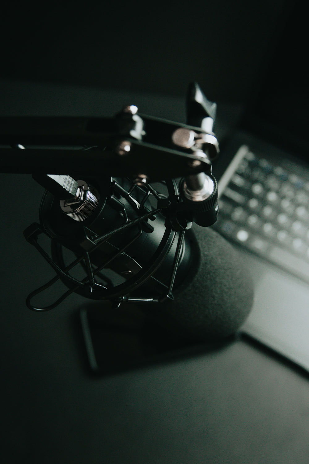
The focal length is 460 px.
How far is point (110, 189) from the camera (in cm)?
21.5
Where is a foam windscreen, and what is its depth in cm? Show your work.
Pixel: (209, 291)
Endpoints: (196, 339), (224, 240)
Size in pixels = √((224 - 196)² + (339 - 240)²) = 103 px
True size ≈ 6.2 cm
Distance = focal length · true size / size in pixels = 460 · 6.2 / 103 = 27.7 cm
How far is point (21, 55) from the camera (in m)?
0.361
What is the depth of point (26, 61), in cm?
36.8
